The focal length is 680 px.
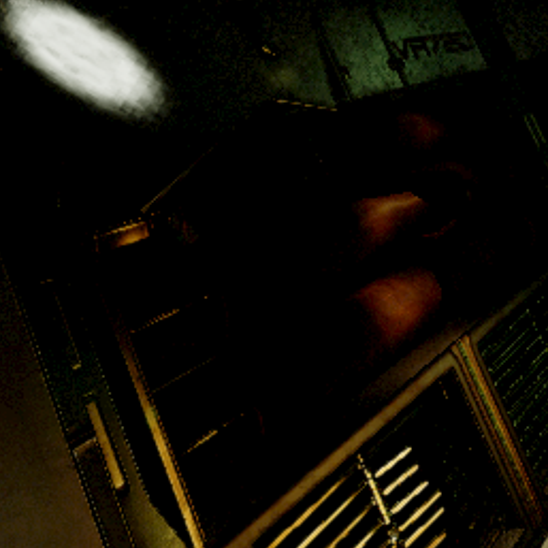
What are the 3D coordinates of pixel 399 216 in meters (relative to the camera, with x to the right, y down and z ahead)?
(0.56, -0.28, 3.07)

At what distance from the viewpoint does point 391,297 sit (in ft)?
9.85

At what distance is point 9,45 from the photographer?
192 cm

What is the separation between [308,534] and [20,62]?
1819 millimetres

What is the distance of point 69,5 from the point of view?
2346 millimetres

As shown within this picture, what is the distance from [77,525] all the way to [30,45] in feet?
4.32

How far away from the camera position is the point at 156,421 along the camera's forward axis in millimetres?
2037

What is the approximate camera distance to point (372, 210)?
2988mm

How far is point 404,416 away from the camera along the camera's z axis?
3.02 metres

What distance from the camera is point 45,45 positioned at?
1988mm

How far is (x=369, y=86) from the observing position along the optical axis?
3.23 metres

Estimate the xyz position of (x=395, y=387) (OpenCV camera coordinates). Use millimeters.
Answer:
(469, 408, 2834)

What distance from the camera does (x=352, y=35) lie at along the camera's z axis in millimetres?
3254

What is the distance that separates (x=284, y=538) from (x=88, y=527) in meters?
0.80

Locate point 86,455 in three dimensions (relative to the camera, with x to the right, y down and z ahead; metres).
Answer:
(-0.46, 0.42, 1.76)
